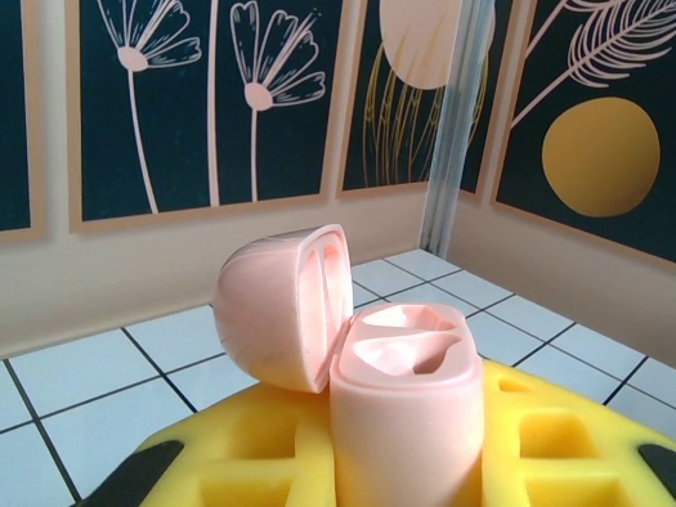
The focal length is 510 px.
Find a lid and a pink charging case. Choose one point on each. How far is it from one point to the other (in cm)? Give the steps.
Lid: pixel (283, 304), depth ≈ 6.7 cm
Pink charging case: pixel (401, 366), depth ≈ 7.3 cm
Difference across the image ≈ 1.8 cm
Depth difference = 7.3 − 6.7 = 0.6 cm
Straight-line distance = √(difference across the image² + depth difference²) = √(1.8² + 0.6²) = 1.9 cm
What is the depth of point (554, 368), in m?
0.60
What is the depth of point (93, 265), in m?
0.53
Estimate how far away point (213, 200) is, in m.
0.61
